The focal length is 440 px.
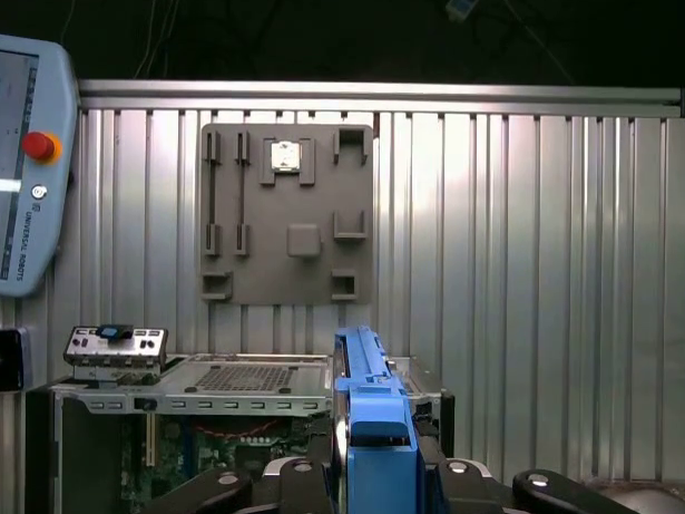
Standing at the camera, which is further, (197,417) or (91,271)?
(91,271)

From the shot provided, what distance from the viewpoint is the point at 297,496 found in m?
0.10

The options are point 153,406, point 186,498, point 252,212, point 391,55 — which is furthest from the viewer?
point 391,55

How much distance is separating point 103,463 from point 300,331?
0.25m

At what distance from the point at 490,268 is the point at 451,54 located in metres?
1.06

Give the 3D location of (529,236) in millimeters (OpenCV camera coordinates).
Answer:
(232, -25, 547)

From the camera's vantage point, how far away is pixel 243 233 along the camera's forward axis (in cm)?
51.3

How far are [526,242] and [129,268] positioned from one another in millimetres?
490

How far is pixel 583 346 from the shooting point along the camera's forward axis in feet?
1.79

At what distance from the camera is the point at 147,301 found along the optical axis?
21.07 inches

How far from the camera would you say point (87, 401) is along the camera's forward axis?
36.0cm

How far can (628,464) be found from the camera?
0.55m

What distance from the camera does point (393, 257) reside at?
54.2cm

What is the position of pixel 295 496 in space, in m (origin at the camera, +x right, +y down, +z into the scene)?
(-0.010, 0.053, 0.096)

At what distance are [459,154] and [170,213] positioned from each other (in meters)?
0.36

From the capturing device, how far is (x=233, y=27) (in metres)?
1.37

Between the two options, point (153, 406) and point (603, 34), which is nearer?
point (153, 406)
